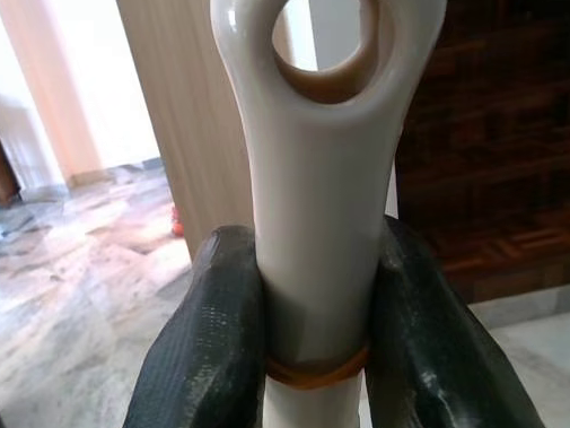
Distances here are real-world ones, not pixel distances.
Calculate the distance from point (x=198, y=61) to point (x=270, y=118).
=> Approx. 48.9 inches
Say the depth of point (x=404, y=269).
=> Approx. 2.9 inches
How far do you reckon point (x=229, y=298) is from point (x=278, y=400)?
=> Approx. 1.4 inches
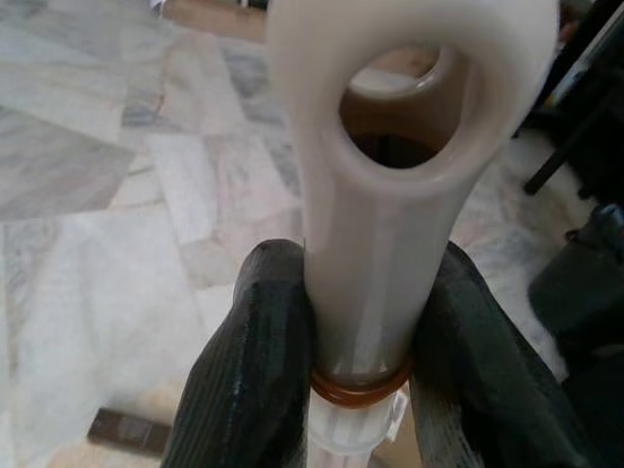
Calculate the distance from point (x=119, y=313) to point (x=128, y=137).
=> Approx. 19.0 inches
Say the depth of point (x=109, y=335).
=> Approx. 32.5 inches
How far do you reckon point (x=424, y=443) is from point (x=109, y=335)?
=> Approx. 33.6 inches
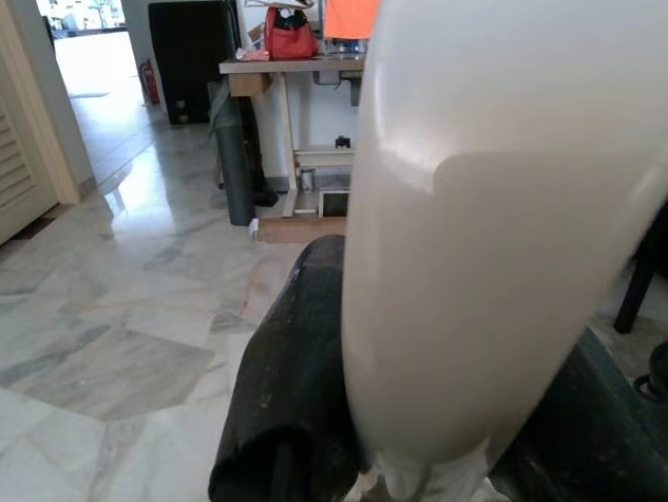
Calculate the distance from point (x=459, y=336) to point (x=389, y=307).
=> Approx. 0.4 inches
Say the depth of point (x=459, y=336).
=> Approx. 2.4 inches
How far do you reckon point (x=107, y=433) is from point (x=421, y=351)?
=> Approx. 47.5 inches
